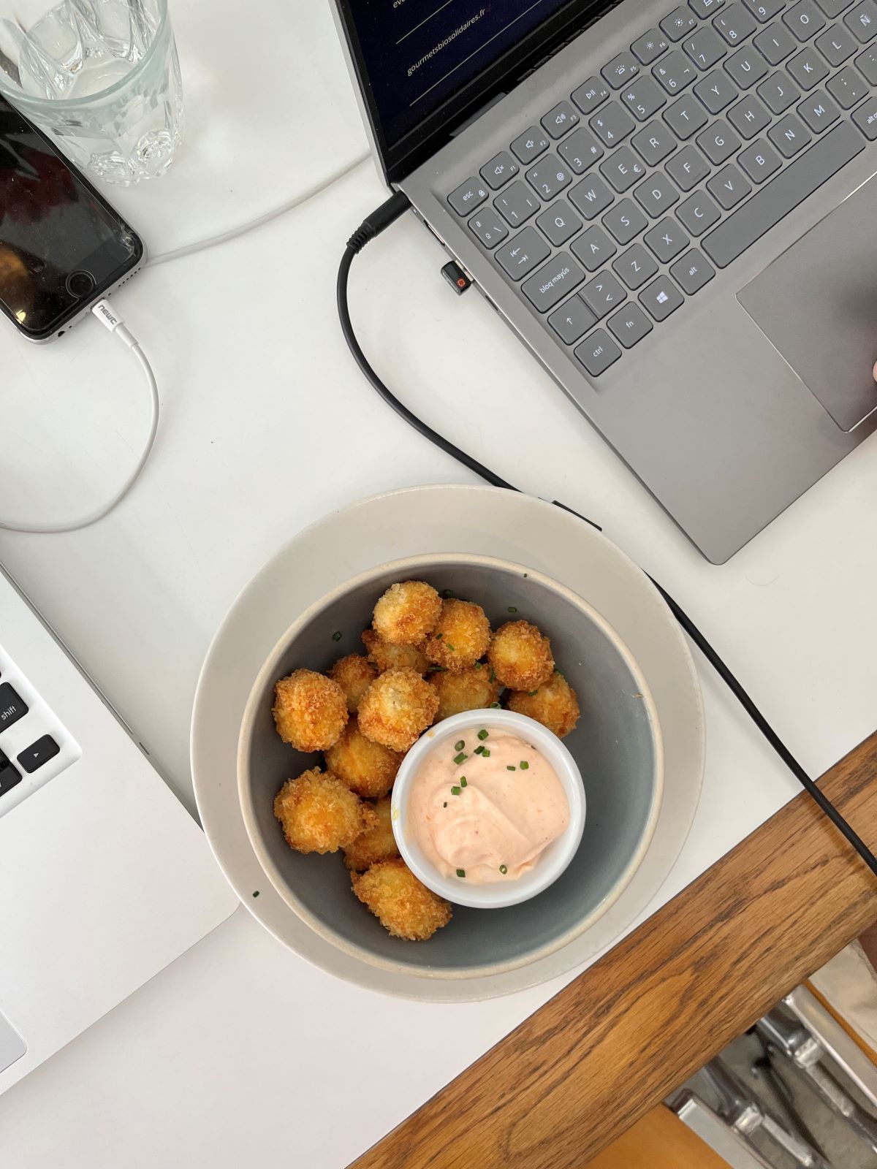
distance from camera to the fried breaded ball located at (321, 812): 18.9 inches
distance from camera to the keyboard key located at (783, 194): 20.8 inches
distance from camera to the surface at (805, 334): 20.8 inches
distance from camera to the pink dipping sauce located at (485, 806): 18.4 inches
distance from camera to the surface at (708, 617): 21.2 inches
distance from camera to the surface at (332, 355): 21.3 inches
